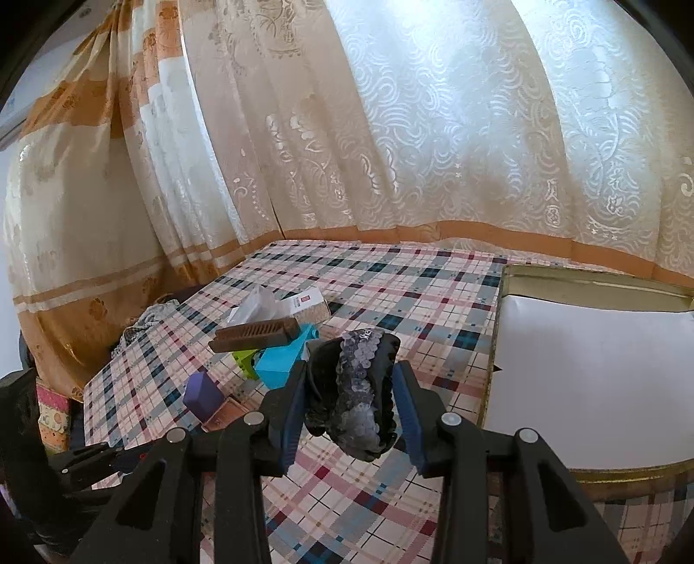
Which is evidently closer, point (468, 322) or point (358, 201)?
point (468, 322)

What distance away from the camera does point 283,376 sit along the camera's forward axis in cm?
21.8

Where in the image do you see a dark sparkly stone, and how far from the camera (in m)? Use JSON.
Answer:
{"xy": [354, 391], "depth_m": 0.105}

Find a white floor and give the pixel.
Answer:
(585, 368)

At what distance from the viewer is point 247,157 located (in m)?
0.52

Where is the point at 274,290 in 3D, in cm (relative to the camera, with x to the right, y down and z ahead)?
(-12.1, -1.3, 41.6)

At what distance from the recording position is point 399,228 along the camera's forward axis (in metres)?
0.43

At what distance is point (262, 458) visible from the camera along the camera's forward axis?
6.3cm

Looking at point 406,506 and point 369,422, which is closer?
point 369,422

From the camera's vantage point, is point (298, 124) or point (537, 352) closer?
point (537, 352)

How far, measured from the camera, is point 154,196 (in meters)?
0.87

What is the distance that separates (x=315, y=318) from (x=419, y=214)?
0.23 meters

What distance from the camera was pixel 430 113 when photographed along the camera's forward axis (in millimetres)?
301

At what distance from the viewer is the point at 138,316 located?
2.791ft

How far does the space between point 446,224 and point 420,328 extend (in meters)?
0.22

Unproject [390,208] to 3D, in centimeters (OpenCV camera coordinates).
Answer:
(6.6, -14.8, 41.5)

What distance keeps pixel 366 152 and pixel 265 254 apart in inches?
13.15

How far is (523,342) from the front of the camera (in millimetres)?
196

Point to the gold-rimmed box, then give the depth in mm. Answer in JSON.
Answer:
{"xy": [494, 347], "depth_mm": 152}

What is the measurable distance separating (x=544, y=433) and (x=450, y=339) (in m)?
0.13
